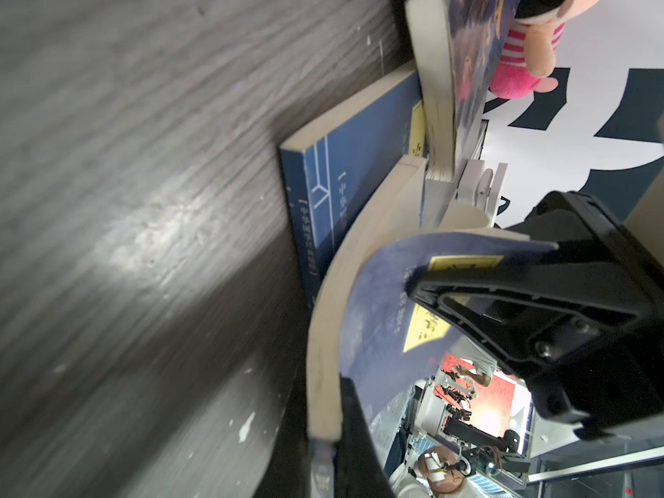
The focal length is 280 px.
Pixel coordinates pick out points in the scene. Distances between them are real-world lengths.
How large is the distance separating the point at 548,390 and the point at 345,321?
0.349 feet

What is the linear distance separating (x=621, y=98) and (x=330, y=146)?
57.8cm

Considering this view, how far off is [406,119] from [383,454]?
20.57 inches

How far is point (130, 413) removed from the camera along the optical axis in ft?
0.20

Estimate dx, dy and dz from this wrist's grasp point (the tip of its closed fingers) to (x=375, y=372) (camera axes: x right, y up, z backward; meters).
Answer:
(0.028, -0.014, -0.056)

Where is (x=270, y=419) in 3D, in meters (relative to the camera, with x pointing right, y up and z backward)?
(-0.027, -0.069, -0.122)

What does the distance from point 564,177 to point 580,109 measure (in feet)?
0.41

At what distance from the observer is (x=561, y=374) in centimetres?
13.7

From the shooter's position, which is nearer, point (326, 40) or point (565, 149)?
point (326, 40)

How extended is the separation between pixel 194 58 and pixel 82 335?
0.05 metres

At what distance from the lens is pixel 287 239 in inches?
3.70

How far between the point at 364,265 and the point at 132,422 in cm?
7.9

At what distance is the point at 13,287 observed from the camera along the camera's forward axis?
0.125 ft

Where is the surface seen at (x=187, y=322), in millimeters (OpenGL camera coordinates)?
(-36, -17, -68)

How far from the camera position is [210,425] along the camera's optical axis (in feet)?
0.29

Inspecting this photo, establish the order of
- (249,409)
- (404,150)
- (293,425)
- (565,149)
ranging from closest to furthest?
(293,425) → (249,409) → (404,150) → (565,149)

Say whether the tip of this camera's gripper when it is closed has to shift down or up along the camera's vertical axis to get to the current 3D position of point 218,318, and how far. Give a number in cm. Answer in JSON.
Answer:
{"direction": "up", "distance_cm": 2.9}

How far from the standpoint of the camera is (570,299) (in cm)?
11.5

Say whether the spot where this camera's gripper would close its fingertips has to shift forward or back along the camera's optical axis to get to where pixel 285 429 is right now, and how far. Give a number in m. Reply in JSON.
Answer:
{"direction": "back", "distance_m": 0.026}

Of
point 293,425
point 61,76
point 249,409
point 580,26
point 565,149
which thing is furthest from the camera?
point 565,149

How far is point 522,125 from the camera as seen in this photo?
517mm

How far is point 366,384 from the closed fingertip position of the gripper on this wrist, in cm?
5.6

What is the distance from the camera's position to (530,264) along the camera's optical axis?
0.400 ft

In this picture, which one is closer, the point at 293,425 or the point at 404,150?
the point at 293,425

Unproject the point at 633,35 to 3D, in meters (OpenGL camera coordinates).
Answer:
(0.395, 0.263, -0.378)

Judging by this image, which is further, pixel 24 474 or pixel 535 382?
pixel 535 382

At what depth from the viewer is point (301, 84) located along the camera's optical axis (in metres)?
0.08
